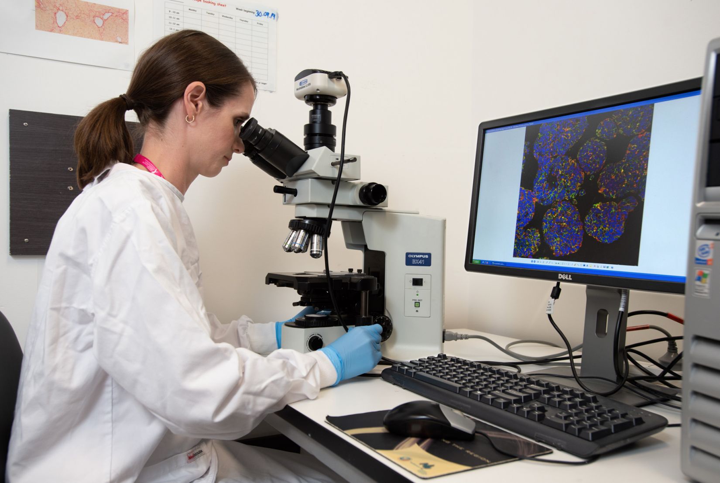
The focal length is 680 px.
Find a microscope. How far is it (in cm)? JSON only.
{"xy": [365, 229], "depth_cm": 137.1}
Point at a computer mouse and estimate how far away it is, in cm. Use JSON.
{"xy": [429, 422], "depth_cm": 88.4}
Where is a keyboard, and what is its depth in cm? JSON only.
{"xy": [527, 404], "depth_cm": 96.3}
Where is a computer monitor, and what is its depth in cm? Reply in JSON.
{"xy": [590, 202], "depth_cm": 115.2}
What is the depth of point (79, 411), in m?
1.037
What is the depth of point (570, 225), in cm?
117.8
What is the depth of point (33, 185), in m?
1.412
